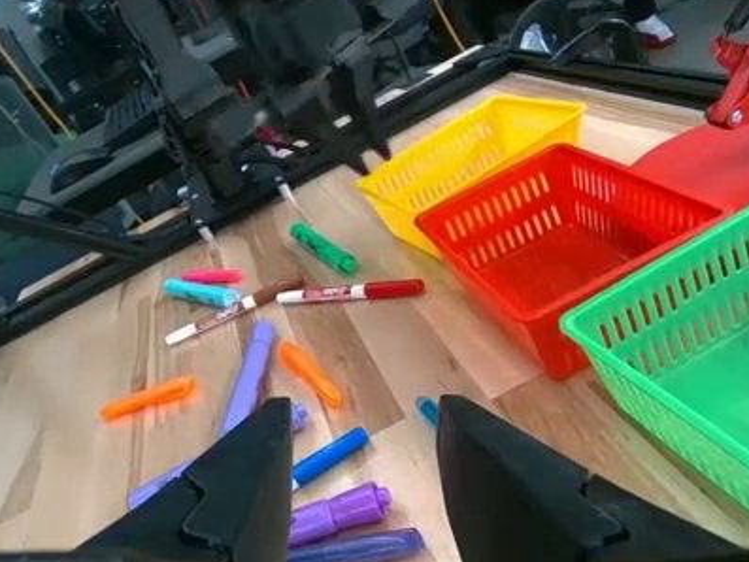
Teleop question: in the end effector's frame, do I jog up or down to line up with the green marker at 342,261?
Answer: Down.
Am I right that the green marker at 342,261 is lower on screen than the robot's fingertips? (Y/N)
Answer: N.
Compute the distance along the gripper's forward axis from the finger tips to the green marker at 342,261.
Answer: 40.7 cm.
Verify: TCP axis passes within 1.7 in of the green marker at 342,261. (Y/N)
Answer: N.
